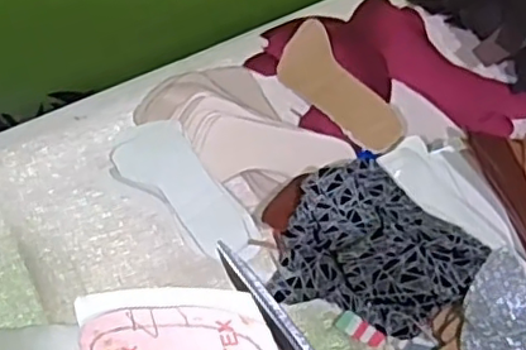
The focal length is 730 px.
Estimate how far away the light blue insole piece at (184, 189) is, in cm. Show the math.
Endpoints: (145, 124), (249, 256)
Physical size ≈ 17.8 cm
Apparent size = √((249 - 145)² + (256 - 124)²) = 168 px
Distance from the camera = focal length × physical size / apparent size = 730 × 17.8 / 168 = 77.3 cm
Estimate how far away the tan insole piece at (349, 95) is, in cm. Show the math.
Endpoints: (289, 39), (387, 151)
Physical size ≈ 16.4 cm
Apparent size = √((387 - 289)² + (151 - 39)²) = 149 px
Distance from the camera = focal length × physical size / apparent size = 730 × 16.4 / 149 = 80.3 cm
